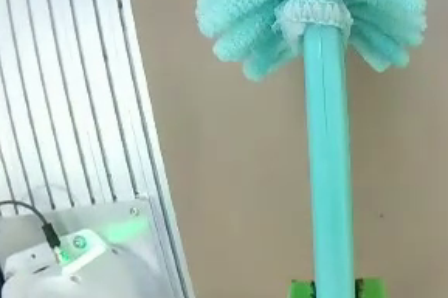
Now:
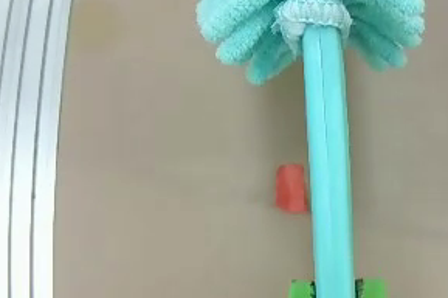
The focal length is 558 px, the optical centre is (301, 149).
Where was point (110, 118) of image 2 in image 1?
out of view
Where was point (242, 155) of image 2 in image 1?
out of view
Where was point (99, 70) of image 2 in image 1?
out of view
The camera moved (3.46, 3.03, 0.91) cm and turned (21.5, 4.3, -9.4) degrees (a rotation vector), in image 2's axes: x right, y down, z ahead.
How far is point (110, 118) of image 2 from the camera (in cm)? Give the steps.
Same point in image 1: out of view, so can't triangulate
Depth by eye: about 44.0 cm
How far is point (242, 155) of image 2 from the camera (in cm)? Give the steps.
Same point in image 1: out of view, so can't triangulate
Depth by eye: about 42.9 cm
